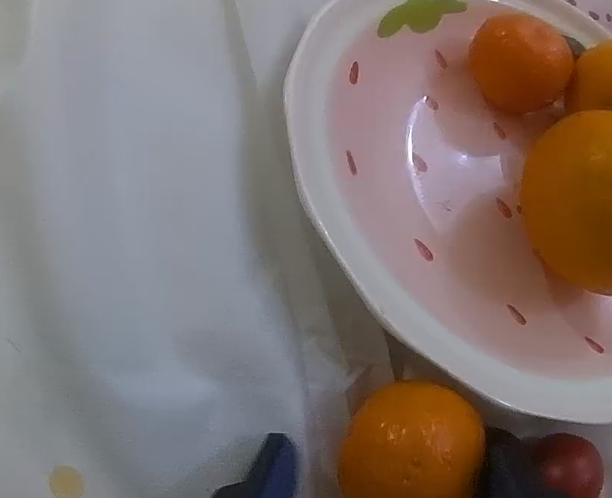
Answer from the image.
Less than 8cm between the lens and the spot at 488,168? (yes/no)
no
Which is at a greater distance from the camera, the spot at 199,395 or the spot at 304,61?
the spot at 304,61
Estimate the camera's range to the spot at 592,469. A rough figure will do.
12cm
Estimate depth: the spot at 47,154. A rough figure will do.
12cm
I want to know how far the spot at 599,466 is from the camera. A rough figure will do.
12cm
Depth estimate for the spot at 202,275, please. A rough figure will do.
13cm
